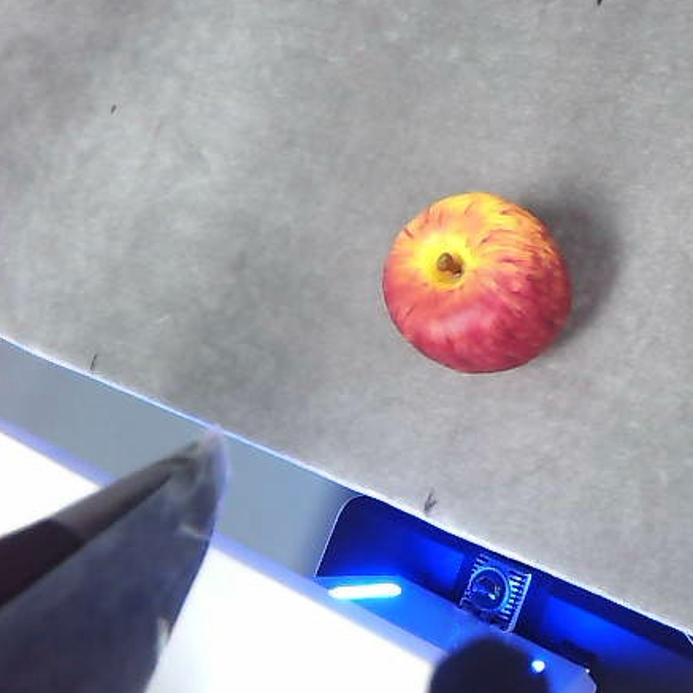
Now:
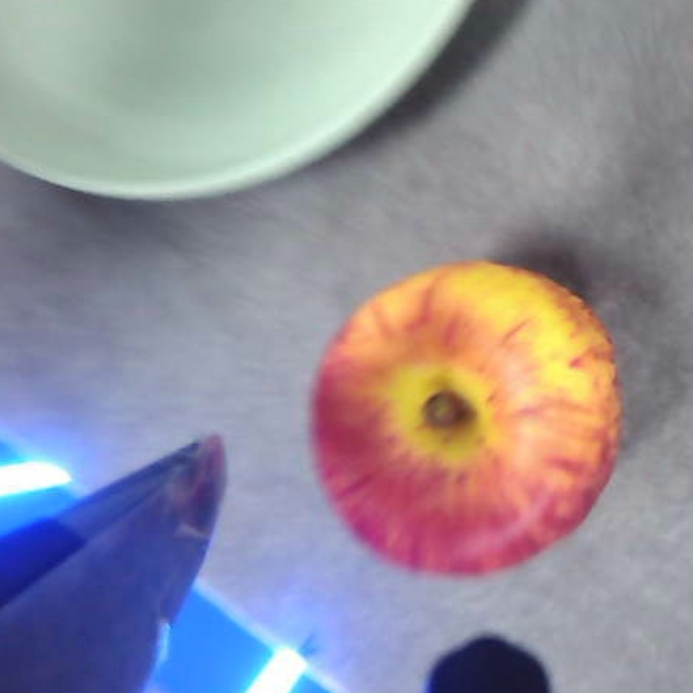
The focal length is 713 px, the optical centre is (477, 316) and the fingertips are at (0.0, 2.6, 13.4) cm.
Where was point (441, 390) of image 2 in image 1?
[444, 254]
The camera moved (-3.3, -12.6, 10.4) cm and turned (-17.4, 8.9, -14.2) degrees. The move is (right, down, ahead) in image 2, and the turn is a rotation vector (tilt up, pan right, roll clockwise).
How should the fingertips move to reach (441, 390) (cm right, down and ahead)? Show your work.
Same point in image 1: (444, 254)
Lens distortion: small
Corrected for the turn = (444, 254) rotated by (17.4, -8.9, 14.2) degrees = (371, -1)
Shift in y = -1 - 390 = -391 px
Pixels from centre = -1 - 316 = -317 px
Depth = (focal length * move down - pixels from centre * move ahead) / shift = (713 * (-12.6) - (-317) * 10.4) / (-391) = (-8983.8 - (-3296.8)) / (-391) = -5687 / (-391) = 14.5 cm
Right of the camera = (x - centre x) * depth / focal length = (441 - 477) * 14.5 / 713 = -0.7 cm
Down from the camera = (y - centre y) * depth / focal length = (390 - 316) * 14.5 / 713 = 1.5 cm
From the fingertips = (right, down, depth) - fingertips = (-0.7, 1.5, 14.5) - (0.0, 2.6, 13.4) = (-0.7, -1.1, 1.1) cm
Would closing now pinch that exact spot? maybe
